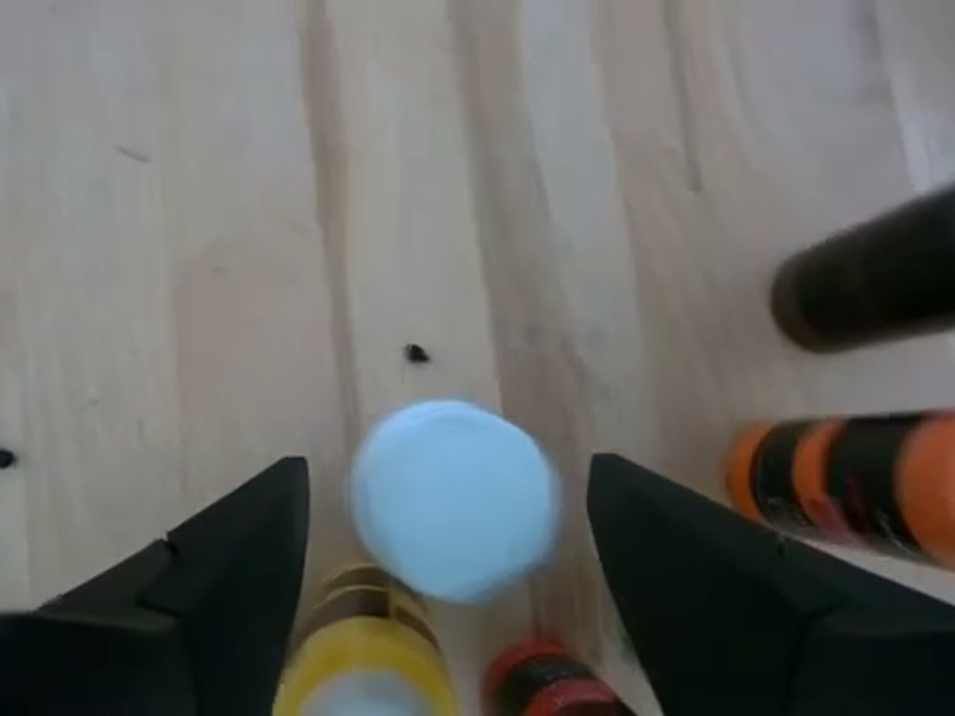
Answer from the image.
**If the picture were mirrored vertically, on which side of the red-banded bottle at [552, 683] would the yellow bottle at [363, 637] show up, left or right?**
left

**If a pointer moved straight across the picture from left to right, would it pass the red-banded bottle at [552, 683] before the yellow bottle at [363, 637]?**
no

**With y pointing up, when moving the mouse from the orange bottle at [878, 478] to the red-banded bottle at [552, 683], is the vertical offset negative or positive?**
negative

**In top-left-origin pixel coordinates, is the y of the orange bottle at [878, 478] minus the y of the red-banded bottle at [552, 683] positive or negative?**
negative

